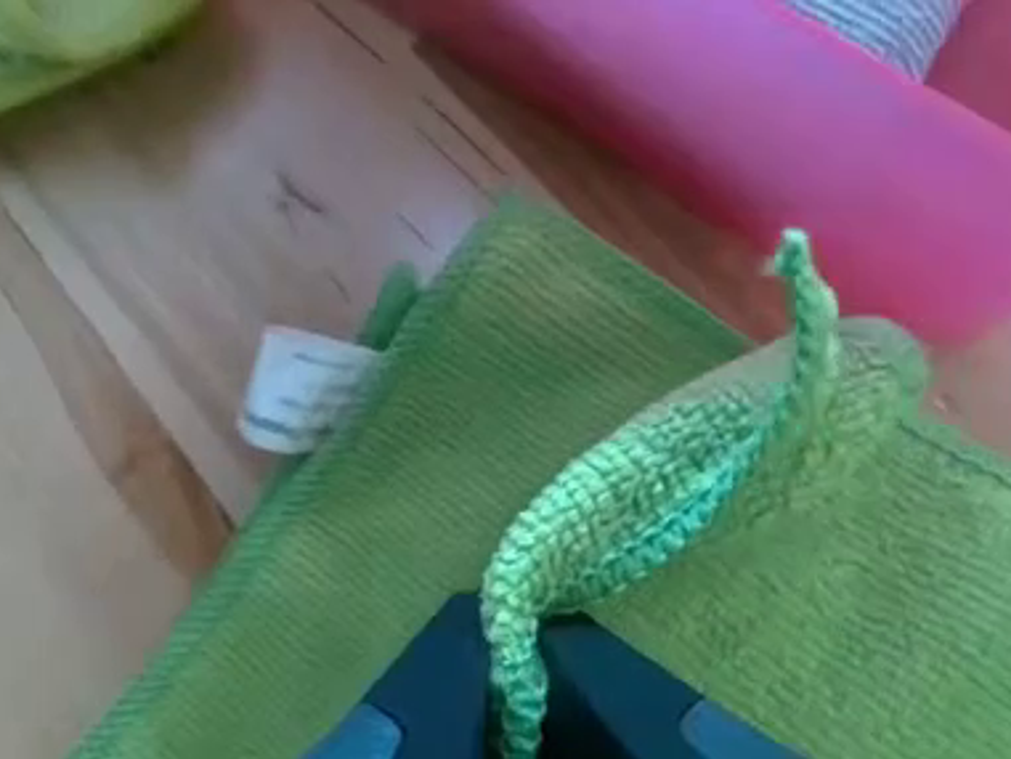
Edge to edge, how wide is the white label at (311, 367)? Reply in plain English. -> A grasp on the white label at (311, 367) requires a jaw opening of about 2.0 cm.
